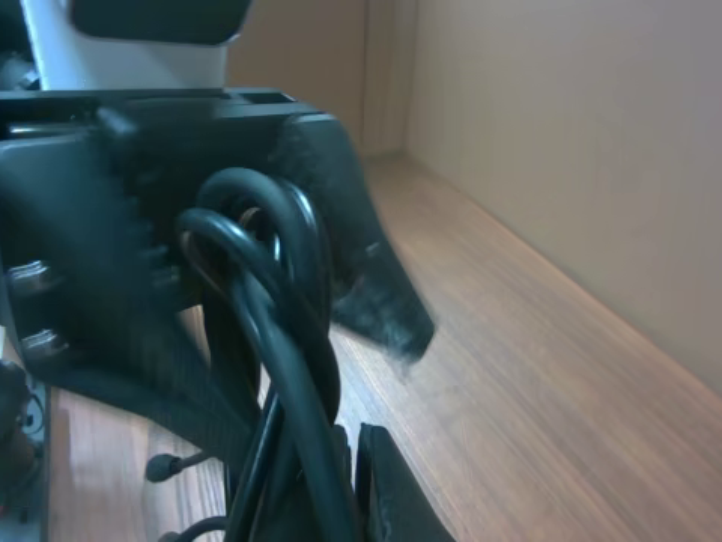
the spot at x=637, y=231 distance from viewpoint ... 65 cm
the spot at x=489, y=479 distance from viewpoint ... 50 cm
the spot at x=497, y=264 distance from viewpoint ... 79 cm
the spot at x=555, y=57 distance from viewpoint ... 69 cm
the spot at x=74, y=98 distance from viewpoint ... 12 cm
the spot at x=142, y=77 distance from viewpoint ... 13 cm
